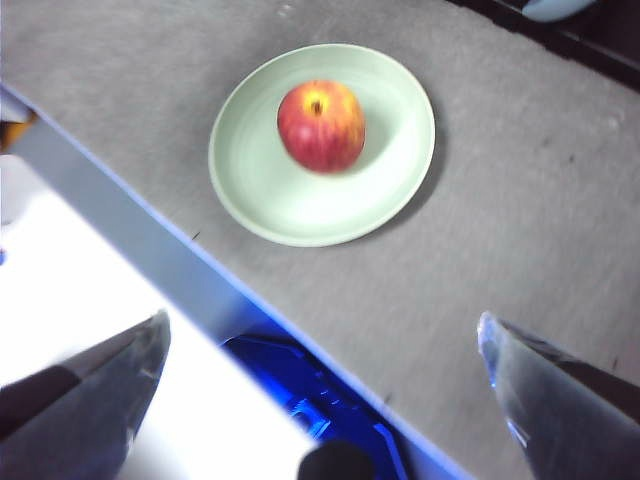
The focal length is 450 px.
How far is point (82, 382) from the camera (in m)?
0.089
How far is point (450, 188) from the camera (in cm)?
38.4
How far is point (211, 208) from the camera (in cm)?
41.7
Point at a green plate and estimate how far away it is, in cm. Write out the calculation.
Pixel: (287, 204)
Edges: (210, 145), (433, 145)
Size in the image = 433 − 210 = 223 px
Actual size ≈ 19.9 cm
Depth = focal length × actual size ÷ size in the image = 450 × 19.9 ÷ 223 = 40.2 cm
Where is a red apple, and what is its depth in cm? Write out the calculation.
Pixel: (321, 117)
Edges: (321, 80), (321, 171)
Size in the image = 171 − 80 = 91 px
Actual size ≈ 7.2 cm
Depth = focal length × actual size ÷ size in the image = 450 × 7.2 ÷ 91 = 35.6 cm
